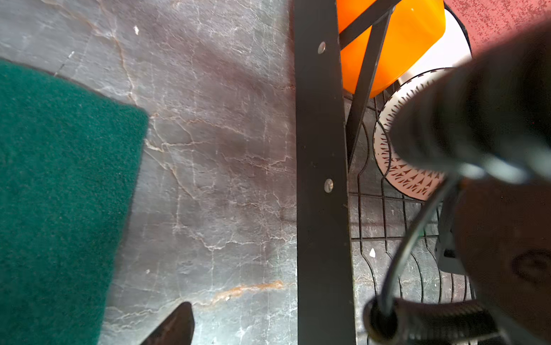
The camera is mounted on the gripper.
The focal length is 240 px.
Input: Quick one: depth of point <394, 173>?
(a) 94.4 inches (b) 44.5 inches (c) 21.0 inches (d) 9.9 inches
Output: d
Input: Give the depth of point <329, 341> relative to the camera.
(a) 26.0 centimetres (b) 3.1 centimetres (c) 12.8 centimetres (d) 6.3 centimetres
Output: c
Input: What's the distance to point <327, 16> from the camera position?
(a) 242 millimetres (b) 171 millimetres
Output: b
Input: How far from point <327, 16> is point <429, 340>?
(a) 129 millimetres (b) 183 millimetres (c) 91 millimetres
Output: b
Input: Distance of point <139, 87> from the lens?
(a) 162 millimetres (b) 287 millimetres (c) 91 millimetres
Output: a
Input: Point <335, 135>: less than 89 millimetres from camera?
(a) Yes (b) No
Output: b
